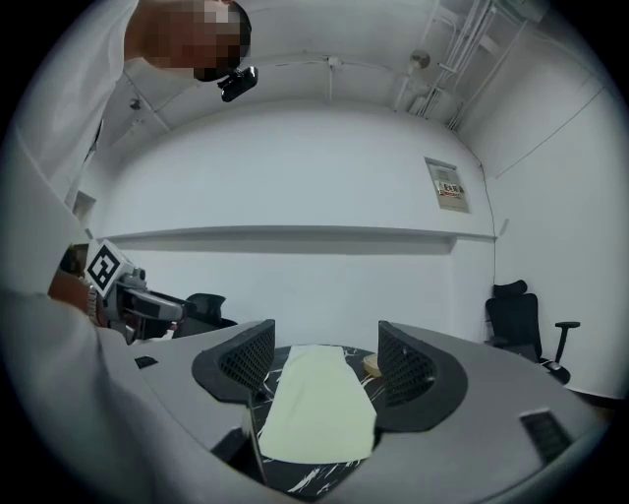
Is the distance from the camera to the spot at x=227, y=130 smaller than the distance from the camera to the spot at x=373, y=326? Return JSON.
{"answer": false}
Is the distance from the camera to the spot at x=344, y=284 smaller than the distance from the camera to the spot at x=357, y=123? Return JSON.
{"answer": true}
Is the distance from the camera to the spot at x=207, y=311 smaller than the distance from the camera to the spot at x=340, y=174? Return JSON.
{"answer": true}
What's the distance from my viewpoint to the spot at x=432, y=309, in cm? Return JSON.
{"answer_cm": 95}
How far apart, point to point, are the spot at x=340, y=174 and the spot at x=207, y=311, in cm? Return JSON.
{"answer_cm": 125}
